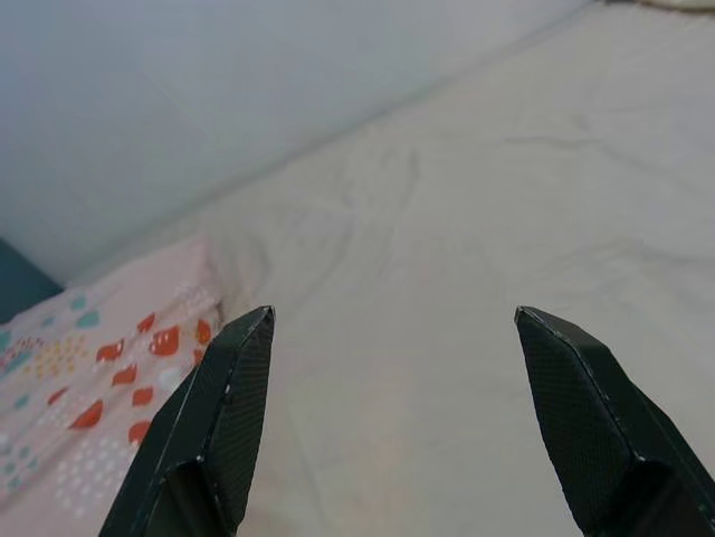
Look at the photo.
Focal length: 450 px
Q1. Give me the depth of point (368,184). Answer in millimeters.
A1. 741 millimeters.

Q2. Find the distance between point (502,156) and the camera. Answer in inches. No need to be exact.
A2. 26 inches.

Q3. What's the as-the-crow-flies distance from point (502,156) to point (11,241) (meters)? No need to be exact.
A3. 0.89 meters.

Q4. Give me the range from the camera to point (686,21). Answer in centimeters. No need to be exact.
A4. 76 centimeters.

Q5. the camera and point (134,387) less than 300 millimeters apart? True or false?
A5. False.

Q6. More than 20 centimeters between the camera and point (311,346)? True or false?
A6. True.

